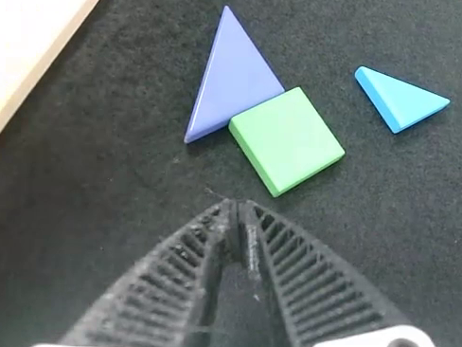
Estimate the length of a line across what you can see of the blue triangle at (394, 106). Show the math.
True size: about 2.3 cm
Edges: (387, 126), (404, 81)
Size in the image = sqrt((404 - 387)^2 + (126 - 81)^2) = 48 px
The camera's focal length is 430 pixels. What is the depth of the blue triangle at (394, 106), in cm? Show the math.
Distance = focal length * true size / size in the image = 430 * 2.3 / 48 = 20.6 cm
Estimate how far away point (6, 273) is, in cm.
13.8
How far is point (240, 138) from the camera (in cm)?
17.0
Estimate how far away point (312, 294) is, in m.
0.094
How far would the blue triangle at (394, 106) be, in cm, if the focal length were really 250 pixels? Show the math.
Distance = focal length * true size / size in the image = 250 * 2.3 / 48 = 12.0 cm
